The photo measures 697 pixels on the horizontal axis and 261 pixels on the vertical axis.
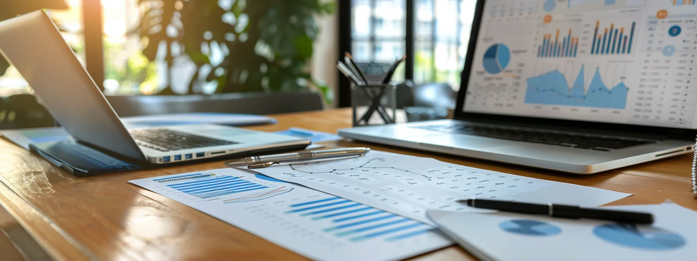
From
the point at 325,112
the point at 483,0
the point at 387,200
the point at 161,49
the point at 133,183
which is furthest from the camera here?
the point at 161,49

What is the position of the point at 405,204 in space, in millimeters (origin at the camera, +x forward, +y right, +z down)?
(444, 51, 66)

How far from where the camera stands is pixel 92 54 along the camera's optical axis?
3.12 metres

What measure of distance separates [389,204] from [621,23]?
1.91ft

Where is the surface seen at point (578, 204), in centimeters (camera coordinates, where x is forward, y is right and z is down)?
(41, 19, 6)

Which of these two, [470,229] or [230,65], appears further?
[230,65]

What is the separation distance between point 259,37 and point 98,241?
3.29m

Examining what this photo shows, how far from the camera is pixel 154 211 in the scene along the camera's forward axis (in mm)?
436

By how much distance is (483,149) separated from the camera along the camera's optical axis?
2.15 feet

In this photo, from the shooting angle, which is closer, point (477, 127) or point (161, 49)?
point (477, 127)

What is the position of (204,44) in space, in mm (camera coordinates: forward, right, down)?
(3297, -947, -570)

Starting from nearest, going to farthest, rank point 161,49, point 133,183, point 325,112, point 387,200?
point 387,200, point 133,183, point 325,112, point 161,49

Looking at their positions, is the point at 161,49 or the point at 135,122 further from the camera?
the point at 161,49

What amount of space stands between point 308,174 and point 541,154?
0.28 m

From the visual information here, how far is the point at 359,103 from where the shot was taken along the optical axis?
3.32 ft

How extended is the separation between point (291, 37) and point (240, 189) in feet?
9.85

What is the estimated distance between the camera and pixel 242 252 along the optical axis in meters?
0.34

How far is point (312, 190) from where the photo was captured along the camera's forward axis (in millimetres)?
503

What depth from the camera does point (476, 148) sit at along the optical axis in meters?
0.66

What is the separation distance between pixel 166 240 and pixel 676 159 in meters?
0.66

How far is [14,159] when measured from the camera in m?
0.72

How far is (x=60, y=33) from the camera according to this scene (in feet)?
1.73

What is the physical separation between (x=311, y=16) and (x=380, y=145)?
9.47 feet
